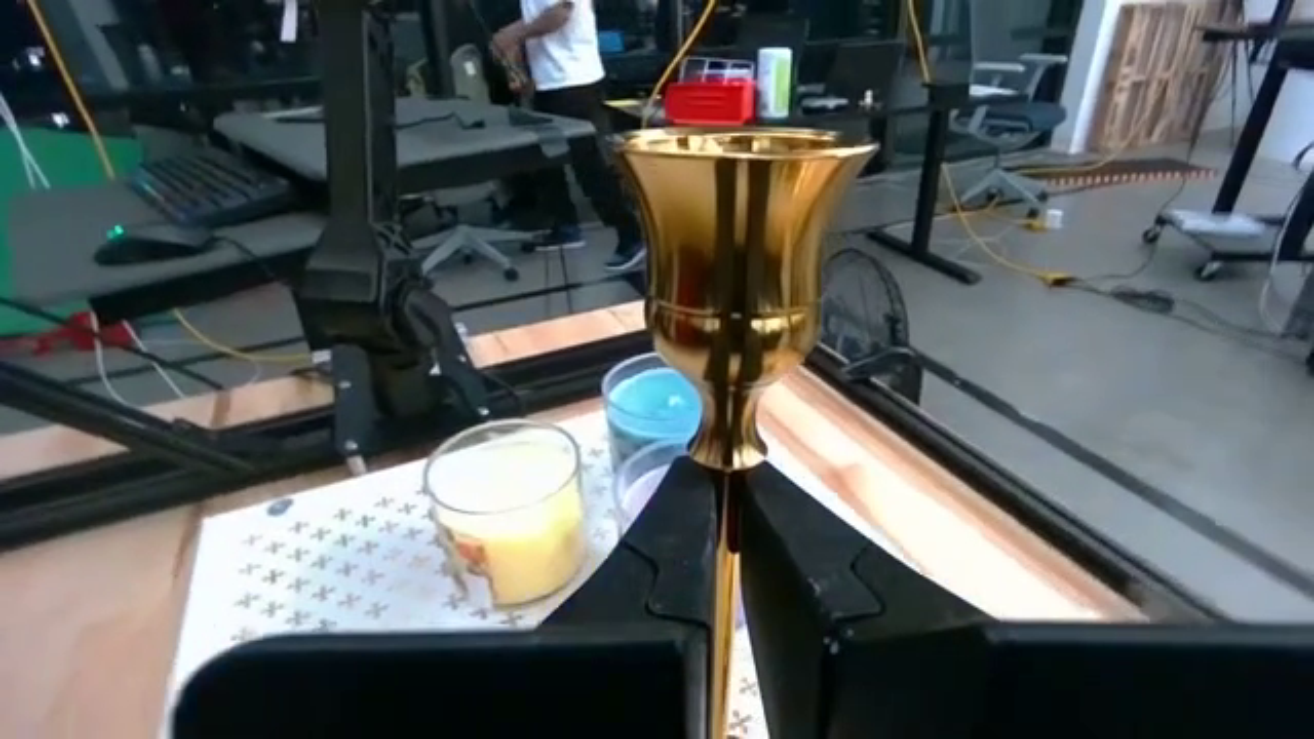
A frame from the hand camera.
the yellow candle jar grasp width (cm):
5
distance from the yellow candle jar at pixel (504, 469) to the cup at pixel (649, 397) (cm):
7
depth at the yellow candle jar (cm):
23
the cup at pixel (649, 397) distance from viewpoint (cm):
27
